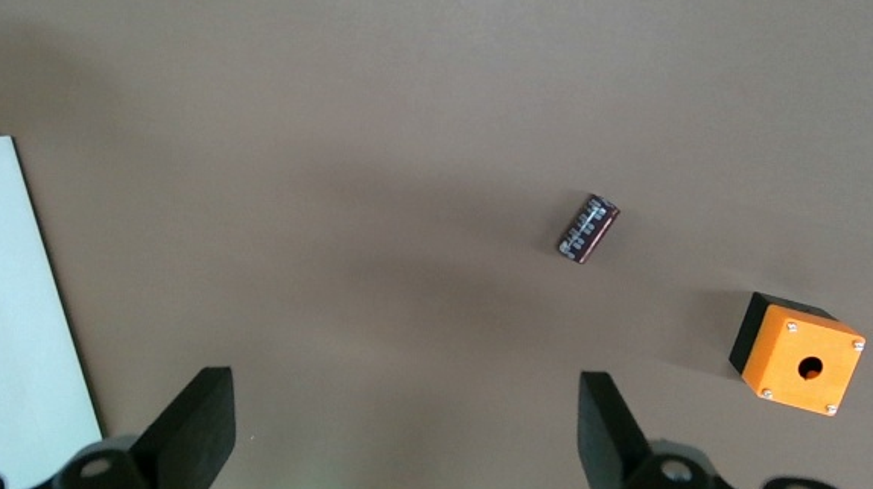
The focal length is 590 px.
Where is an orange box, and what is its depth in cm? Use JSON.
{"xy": [797, 356], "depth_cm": 50.8}
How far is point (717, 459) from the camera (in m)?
0.59
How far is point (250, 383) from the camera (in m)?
0.61
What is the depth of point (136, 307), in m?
0.60
